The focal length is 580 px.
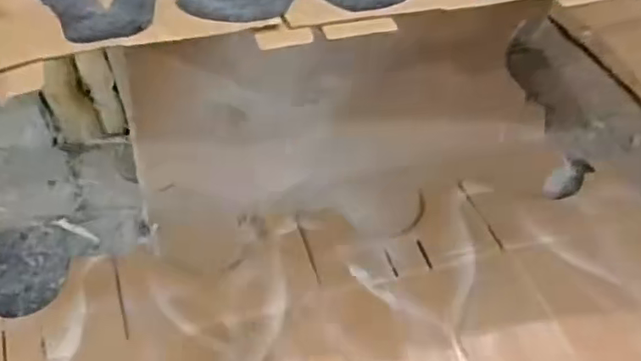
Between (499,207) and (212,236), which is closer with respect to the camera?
(212,236)

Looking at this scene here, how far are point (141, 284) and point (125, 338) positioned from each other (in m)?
0.072

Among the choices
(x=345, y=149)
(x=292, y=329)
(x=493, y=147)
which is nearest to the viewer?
(x=292, y=329)

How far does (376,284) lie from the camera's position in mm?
754

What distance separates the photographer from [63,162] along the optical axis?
0.786m

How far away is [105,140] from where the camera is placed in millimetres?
819

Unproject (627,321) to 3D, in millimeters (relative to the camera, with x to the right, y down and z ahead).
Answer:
(350, 166, 763)

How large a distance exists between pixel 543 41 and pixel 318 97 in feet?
1.860

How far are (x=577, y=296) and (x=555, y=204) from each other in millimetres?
175

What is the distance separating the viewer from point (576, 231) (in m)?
0.871

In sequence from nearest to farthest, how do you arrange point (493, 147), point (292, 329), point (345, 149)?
point (292, 329), point (345, 149), point (493, 147)

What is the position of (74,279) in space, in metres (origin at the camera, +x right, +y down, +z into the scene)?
(-0.312, 0.126, 0.688)

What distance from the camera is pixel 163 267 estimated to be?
28.39 inches

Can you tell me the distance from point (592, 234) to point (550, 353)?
0.223m

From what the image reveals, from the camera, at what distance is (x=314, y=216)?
79.3 cm

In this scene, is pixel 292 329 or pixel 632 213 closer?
pixel 292 329

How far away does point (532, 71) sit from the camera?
3.849 ft

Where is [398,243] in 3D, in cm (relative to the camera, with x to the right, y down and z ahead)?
(9.5, 8.3, 79.4)

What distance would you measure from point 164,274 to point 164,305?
1.62 inches

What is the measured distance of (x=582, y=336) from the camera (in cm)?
73.1

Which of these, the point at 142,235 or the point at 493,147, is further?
the point at 493,147

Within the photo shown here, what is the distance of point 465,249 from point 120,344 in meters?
0.454

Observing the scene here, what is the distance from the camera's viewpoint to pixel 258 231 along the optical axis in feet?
2.542
